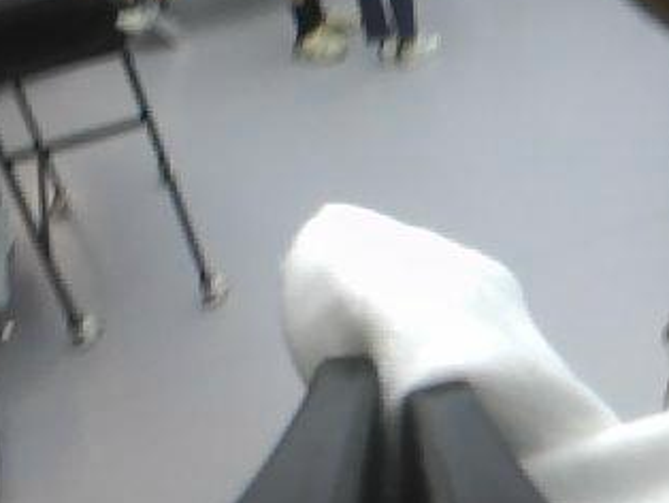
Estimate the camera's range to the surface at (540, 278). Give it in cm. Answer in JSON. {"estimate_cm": 248}
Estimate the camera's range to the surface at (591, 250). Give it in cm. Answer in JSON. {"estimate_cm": 251}
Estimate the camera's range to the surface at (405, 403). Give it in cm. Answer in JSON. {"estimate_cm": 11}
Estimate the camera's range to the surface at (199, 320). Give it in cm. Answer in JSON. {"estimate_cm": 277}
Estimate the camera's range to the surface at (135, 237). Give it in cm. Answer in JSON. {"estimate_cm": 319}
